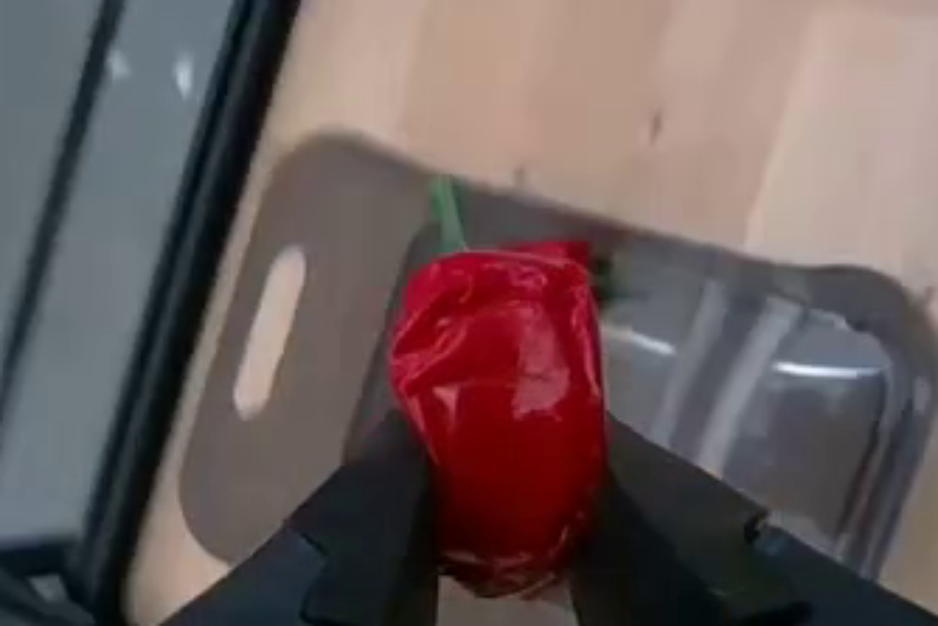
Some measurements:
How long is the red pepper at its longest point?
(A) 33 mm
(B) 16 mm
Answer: (A) 33 mm
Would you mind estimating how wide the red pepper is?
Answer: 18 mm.
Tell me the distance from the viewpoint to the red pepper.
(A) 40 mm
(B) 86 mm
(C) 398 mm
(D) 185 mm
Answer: (B) 86 mm
